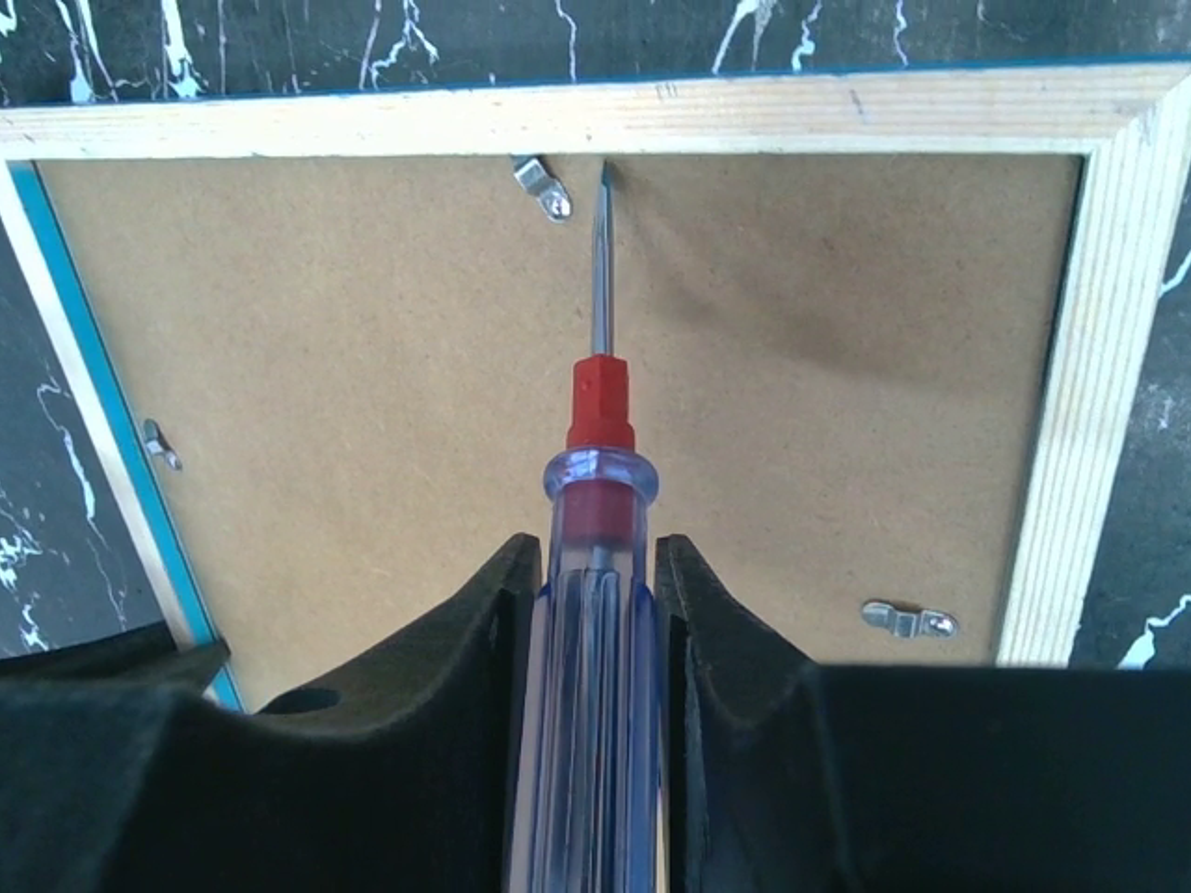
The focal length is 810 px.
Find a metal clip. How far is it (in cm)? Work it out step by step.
Location: (535, 177)
Endpoints: (518, 157), (568, 216)
Size in the image = √((568 - 518)² + (216 - 157)²) = 77 px
Actual size ≈ 1.8 cm
Distance from the camera = focal length · actual size / size in the image = 810 · 1.8 / 77 = 18.9 cm
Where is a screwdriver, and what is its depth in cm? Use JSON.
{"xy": [588, 767], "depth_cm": 11.3}
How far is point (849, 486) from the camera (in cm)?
19.9
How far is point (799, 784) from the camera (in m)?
0.044
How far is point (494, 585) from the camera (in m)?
0.114
